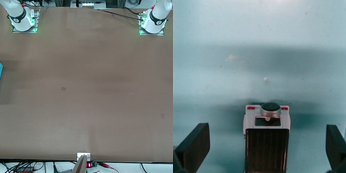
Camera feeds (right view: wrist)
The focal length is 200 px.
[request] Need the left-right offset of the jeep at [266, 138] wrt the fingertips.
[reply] left 0.4 cm
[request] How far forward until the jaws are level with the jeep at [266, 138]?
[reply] 2.5 cm
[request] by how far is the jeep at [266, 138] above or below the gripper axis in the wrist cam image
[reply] down 2.1 cm
